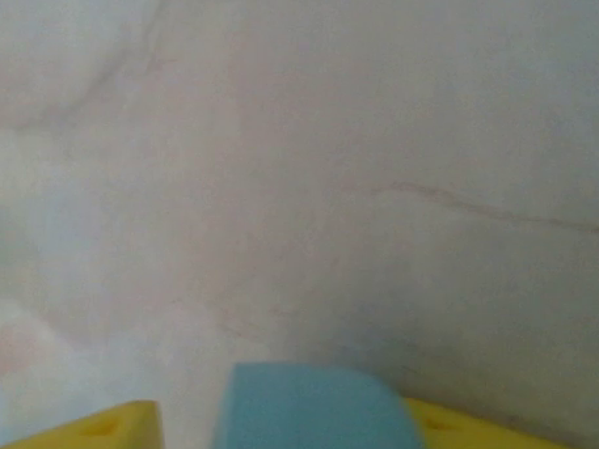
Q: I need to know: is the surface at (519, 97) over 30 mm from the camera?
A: Yes
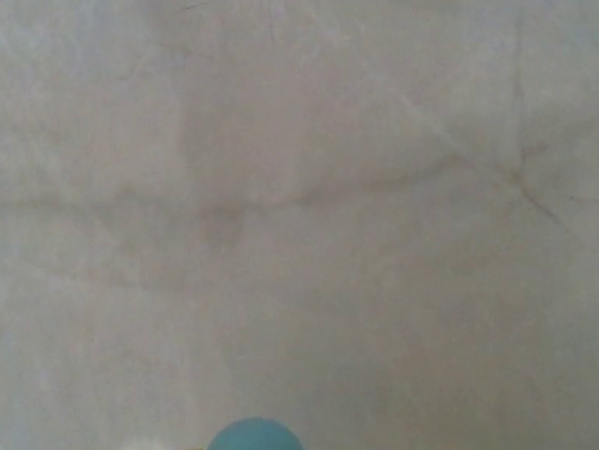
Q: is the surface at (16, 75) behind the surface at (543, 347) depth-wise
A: Yes
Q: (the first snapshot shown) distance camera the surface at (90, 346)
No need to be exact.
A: 195 mm
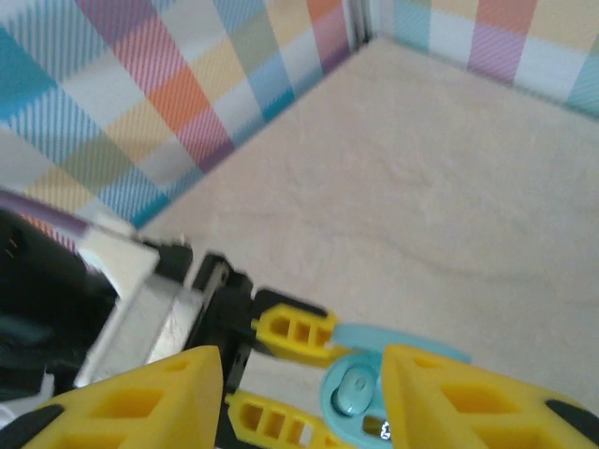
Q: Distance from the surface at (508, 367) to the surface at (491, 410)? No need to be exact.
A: 419 mm
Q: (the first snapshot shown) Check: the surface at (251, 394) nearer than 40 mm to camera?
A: No
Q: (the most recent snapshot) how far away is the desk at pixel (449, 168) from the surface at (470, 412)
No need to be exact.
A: 547 mm
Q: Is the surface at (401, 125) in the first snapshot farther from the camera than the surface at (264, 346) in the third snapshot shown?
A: No
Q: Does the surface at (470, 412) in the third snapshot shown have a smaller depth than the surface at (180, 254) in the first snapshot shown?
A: Yes
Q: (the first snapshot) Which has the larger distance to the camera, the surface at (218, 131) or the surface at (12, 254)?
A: The surface at (12, 254)
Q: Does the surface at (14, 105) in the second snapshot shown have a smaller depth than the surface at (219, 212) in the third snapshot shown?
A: Yes
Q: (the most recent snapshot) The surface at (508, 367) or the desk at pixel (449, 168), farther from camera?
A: The desk at pixel (449, 168)
